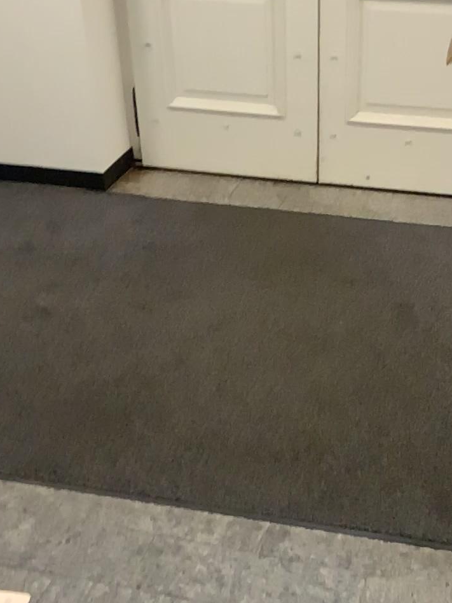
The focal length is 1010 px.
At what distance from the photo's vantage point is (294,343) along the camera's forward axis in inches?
143

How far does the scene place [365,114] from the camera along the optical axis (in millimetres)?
4540

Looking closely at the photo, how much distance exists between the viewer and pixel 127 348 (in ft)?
12.0

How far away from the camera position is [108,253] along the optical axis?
170 inches

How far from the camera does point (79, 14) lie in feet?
14.7

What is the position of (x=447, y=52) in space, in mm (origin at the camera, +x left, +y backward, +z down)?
(-939, -4299, -1056)

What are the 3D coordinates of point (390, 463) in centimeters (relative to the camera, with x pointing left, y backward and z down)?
(-50, -304, 49)

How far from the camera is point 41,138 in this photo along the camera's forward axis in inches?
189

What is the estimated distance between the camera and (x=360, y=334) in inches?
145

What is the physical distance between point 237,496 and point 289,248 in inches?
62.8

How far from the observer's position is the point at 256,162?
189 inches

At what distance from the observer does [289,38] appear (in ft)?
14.7

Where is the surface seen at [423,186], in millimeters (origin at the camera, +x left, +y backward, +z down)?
(-900, -4606, -526)

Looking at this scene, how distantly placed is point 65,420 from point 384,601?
1.25 m
